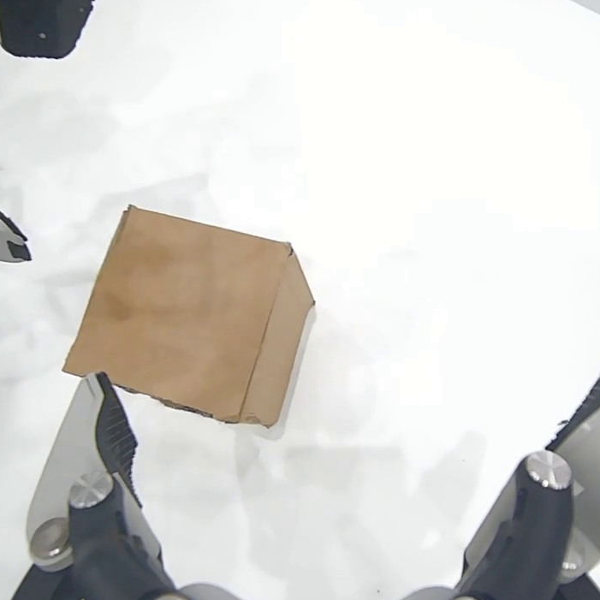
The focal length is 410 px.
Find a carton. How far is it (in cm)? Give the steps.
Location: (189, 316)
Edge pixels: (170, 406), (221, 227)
Span in the image = √((221 − 170)² + (406 − 227)²) = 186 px
Physical span ≈ 8.0 cm
Distance from the camera = focal length × physical span / span in the image = 410 × 8.0 / 186 = 17.6 cm
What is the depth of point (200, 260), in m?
0.180
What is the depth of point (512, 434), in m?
0.231
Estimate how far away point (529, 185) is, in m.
0.257
